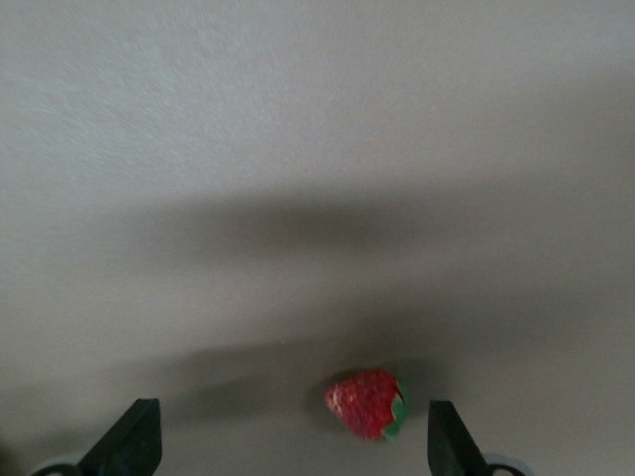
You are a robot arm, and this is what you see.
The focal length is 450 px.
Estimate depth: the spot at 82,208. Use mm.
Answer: about 189 millimetres
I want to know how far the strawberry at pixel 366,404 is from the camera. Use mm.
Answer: about 202 millimetres
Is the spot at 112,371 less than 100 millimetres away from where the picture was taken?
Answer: no
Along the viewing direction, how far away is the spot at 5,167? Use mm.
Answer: about 183 millimetres
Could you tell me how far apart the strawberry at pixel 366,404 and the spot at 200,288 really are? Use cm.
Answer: about 9.0 centimetres
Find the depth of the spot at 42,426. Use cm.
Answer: about 20.1 centimetres
